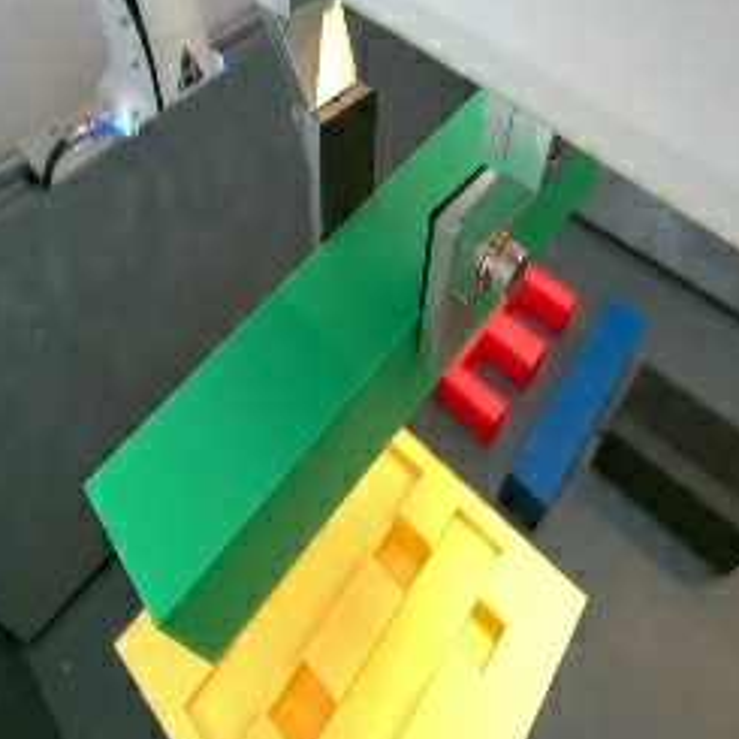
Q1. What's the depth to the spot at pixel <390, 643> in cm? Round it. Leave out the unit.
A1. 32

Q2. What's the depth to the spot at pixel <472, 475> in cm? Round it. Leave out the unit.
A2. 43

Q3. What's the depth to the spot at pixel <396, 351> in cm? Round it. Leave out the unit.
A3. 14

Q4. What's the depth to the spot at pixel <595, 191> in cm? Round it. Leave out the unit.
A4. 58

Q5. What's the depth to the spot at pixel <170, 173> in cm? Round it. Leave out the unit.
A5. 41

Q6. What's the depth to the spot at pixel <701, 405> in cm? Round it. Leave out the unit.
A6. 42

Q7. Estimate depth: the spot at pixel <466, 149>. (in cm) Round it. Leave out the unit.
A7. 18

